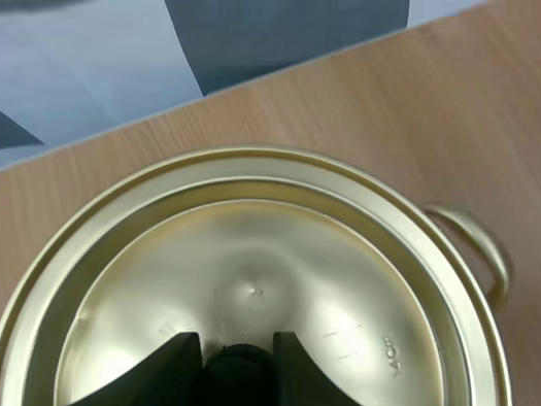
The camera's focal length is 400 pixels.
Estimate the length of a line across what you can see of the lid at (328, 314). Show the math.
Physical size ≈ 15.7 cm
Edges: (22, 280), (496, 334)
Size in the image = √((496 − 22)² + (334 − 280)²) = 477 px
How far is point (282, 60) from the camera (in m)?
0.28
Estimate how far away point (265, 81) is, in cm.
28.2
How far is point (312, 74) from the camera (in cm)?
28.2
